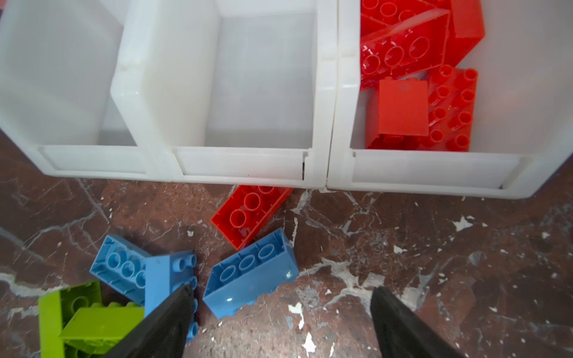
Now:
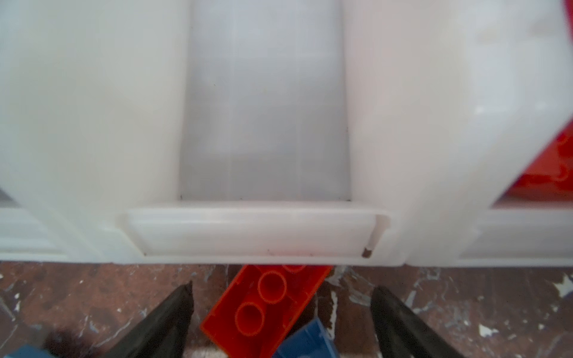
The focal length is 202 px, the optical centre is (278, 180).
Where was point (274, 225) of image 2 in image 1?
[249, 157]
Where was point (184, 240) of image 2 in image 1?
[203, 165]
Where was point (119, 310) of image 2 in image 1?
[165, 221]
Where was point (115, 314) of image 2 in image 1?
[163, 223]
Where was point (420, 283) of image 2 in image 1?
[355, 215]
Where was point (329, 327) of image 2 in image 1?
[291, 239]
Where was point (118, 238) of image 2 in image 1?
[171, 161]
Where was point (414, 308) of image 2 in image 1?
[348, 231]
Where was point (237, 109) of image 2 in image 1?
[242, 102]
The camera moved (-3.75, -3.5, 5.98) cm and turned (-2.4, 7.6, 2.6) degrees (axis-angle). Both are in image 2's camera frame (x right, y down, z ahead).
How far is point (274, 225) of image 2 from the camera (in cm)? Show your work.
Same point in image 1: (249, 157)
Lens distortion: small
Corrected for the turn = (249, 157) rotated by (2.4, -7.6, -2.6) degrees = (219, 150)
Parallax in y = 150 − 225 = -75 px
Pixels from centre = 150 − 180 = -30 px
Depth = (focal length × move down − pixels from centre × move ahead) / parallax = (202 × (-3.5) − (-30) × 5.98) / (-75) = (-707 − (-179.4)) / (-75) = -527.6 / (-75) = 7.0 cm
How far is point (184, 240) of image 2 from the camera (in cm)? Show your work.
Same point in image 1: (203, 165)
Lens distortion: small
Corrected for the turn = (203, 165) rotated by (2.4, -7.6, -2.6) degrees = (170, 160)
Parallax in y = 160 − 240 = -80 px
Pixels from centre = 160 − 180 = -20 px
Depth = (focal length × move down − pixels from centre × move ahead) / parallax = (202 × (-3.5) − (-20) × 5.98) / (-80) = (-707 − (-119.6)) / (-80) = -587.4 / (-80) = 7.3 cm
